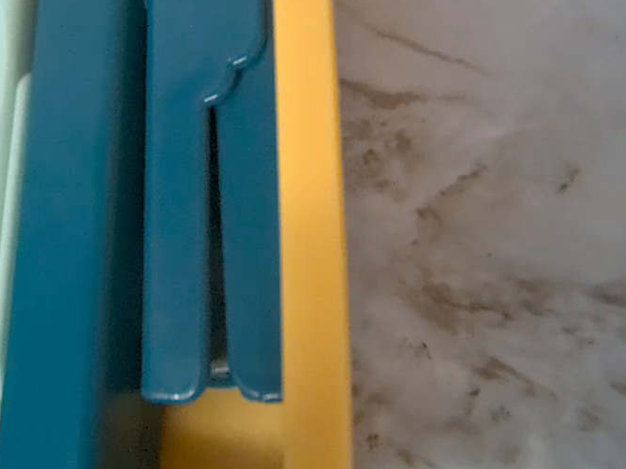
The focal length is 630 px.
In this photo, of the surface at <232, 415> and the surface at <180, 369>, the one closer to the camera is the surface at <180, 369>.
Measured from the camera, the surface at <538, 81> is 14.4cm away.
Going straight from the surface at <21, 95> to the surface at <69, 388> covers 6.5cm.
